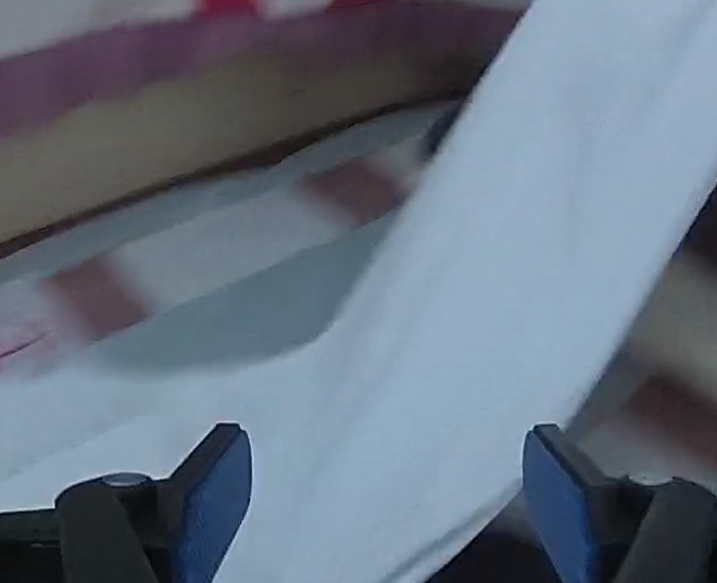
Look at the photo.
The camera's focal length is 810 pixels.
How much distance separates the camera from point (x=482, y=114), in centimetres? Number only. 36.2
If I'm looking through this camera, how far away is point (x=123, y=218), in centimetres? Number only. 49.6
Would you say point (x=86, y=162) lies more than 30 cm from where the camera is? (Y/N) Y.
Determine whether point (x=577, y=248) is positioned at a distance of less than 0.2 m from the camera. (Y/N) N.
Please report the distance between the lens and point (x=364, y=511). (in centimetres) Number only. 32.3
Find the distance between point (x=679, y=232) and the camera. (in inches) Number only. 11.4
